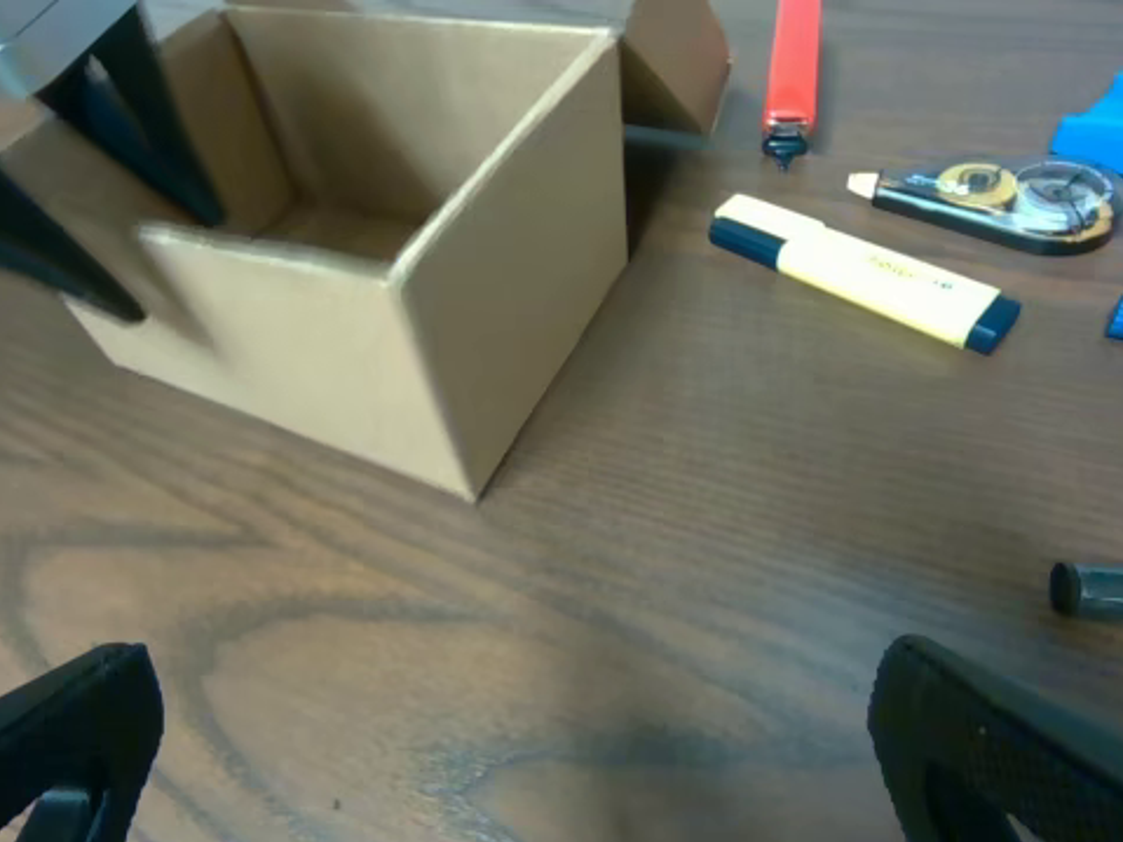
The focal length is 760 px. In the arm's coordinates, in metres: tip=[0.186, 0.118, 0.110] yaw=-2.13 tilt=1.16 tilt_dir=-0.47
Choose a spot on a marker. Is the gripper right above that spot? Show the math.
Marker: at (1100, 594)
Going straight down, the gripper lands: below the picture
Gap right in the picture ≈ 0.137 m
Gap up in the picture ≈ 0.061 m
Picture right, in the arm's axes = (cos(yaw), sin(yaw)) = (cos(-2.13), sin(-2.13)) = (-0.531, -0.848)
Picture up, in the arm's axes = (-sin(yaw), cos(yaw)) = (0.848, -0.531)
Move = gap right × picture right + gap up × picture up = 0.137 × (-0.531, -0.848) + 0.061 × (0.848, -0.531) = (-0.021, -0.149) m
Goal = tip + move = (0.186, 0.118) + (-0.021, -0.149) = (0.165, -0.031) m
Length of the move = √((-0.021)² + (-0.149)²) = 0.150 m
Lined up (within 0.02 m)? 0.150 ≥ 0.02, so no
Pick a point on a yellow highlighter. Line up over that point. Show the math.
Yellow highlighter: at (960, 308)
Going straight down, the gripper lands: below the picture
Gap right in the picture ≈ 0.139 m
Gap up in the picture ≈ 0.168 m
Picture right, in the arm's axes = (cos(yaw), sin(yaw)) = (cos(-2.13), sin(-2.13)) = (-0.531, -0.848)
Picture up, in the arm's axes = (-sin(yaw), cos(yaw)) = (0.848, -0.531)
Move = gap right × picture right + gap up × picture up = 0.139 × (-0.531, -0.848) + 0.168 × (0.848, -0.531) = (0.069, -0.207) m
Goal = tip + move = (0.186, 0.118) + (0.069, -0.207) = (0.255, -0.089) m
Length of the move = √(0.069² + (-0.207)²) = 0.218 m
Lined up to begin with (within 0.02 m)? 0.218 ≥ 0.02, so no
